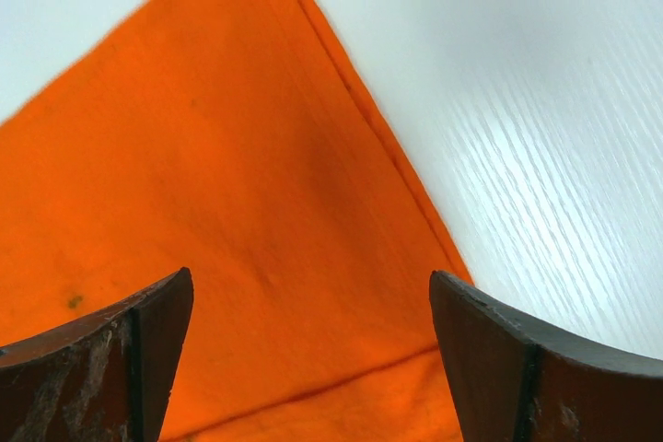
Looking at this frame, should the TCP go left to align with the orange cloth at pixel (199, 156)? Yes or no?
Yes
Would moving the gripper 0.04 m in its pointing direction leave it still before the orange cloth? Yes or no?
Yes
